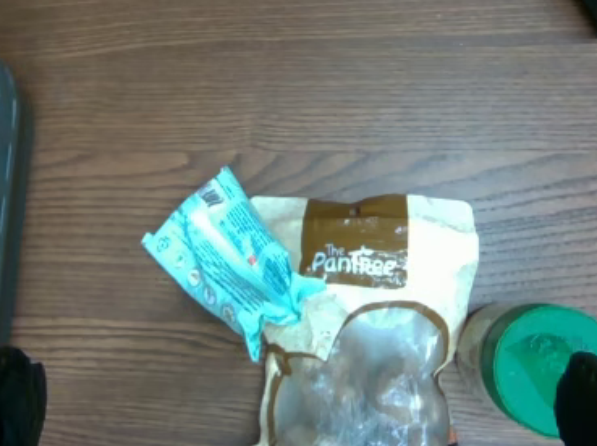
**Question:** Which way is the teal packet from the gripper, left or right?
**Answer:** left

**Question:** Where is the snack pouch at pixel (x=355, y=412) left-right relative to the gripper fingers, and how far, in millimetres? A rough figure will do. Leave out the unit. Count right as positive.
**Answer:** 42

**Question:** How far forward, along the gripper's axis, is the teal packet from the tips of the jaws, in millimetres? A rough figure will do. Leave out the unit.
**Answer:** 215

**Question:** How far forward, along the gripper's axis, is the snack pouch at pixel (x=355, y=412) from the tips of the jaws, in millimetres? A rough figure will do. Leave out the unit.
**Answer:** 153

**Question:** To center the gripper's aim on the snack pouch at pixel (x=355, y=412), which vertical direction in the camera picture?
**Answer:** down

